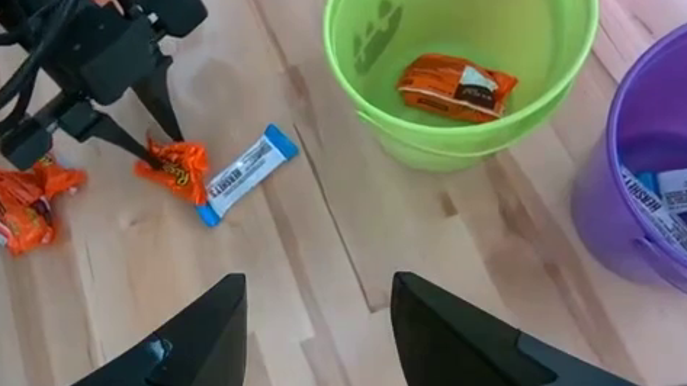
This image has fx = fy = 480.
Which horizontal and vertical shift centers the end effector on the green cup at (503, 12)? I need it in inches. 5.4 right, 2.9 up
Along the gripper frame's vertical axis, how far is the purple cup at (681, 116) from where the gripper points? I need it in inches. 0.4 up
Please estimate how far the purple cup at (681, 116) lies ahead of the gripper tips along its pointing axis. I need it in inches. Just the number. 8.5
What is the lateral distance, with direction, from the gripper tips to the purple cup at (681, 116)? I need it in inches. 9.8 right
Along the tool's pointing axis, how far past the tip is the green cup at (503, 12)? I need it in inches. Just the number. 10.1
